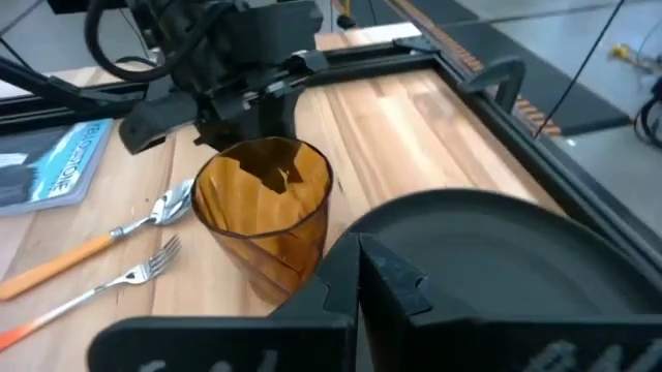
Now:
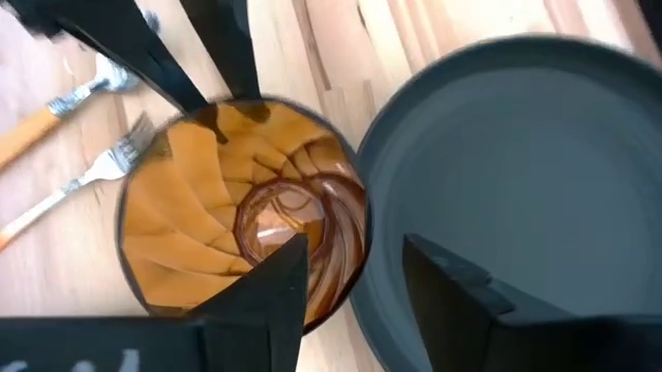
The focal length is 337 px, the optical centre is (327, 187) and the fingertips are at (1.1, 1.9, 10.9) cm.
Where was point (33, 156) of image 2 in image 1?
[82, 267]
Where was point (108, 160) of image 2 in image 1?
[137, 270]
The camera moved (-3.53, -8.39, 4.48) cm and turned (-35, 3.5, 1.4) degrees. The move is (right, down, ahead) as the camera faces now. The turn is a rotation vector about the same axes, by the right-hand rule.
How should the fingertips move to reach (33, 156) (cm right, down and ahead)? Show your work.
Match in image 1: (82, 267)
Lens distortion: small
Corrected for the turn = (82, 267) rotated by (35, -3.5, -1.4) degrees = (37, 59)
Parallax in y = 59 − 156 = -97 px
Pixels from centre = 59 − 187 = -128 px
Depth = (focal length × move down − pixels from centre × move ahead) / parallax = (337 × (-8.39) − (-128) × 4.48) / (-97) = (-2827.43 − (-573.44)) / (-97) = -2253.99 / (-97) = 23.2 cm
Right of the camera ≈ -20.5 cm
Down from the camera ≈ -2.2 cm
From the fingertips = (right, down, depth) − fingertips = (-20.5, -2.2, 23.2) − (1.1, 1.9, 10.9) = (-21.6, -4.1, 12.3) cm
Would the fingertips close on that exact spot? no
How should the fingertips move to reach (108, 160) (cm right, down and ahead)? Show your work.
Match in image 1: (137, 270)
Lens distortion: small
Corrected for the turn = (137, 270) rotated by (35, -3.5, -1.4) degrees = (100, 61)
Parallax in y = 61 − 160 = -99 px
Pixels from centre = 61 − 187 = -126 px
Depth = (focal length × move down − pixels from centre × move ahead) / parallax = (337 × (-8.39) − (-126) × 4.48) / (-99) = (-2827.43 − (-564.48)) / (-99) = -2262.95 / (-99) = 22.9 cm
Right of the camera ≈ -15.1 cm
Down from the camera ≈ -1.8 cm
From the fingertips = (right, down, depth) − fingertips = (-15.1, -1.8, 22.9) − (1.1, 1.9, 10.9) = (-16.2, -3.7, 12.0) cm
Would the fingertips close on that exact spot? no
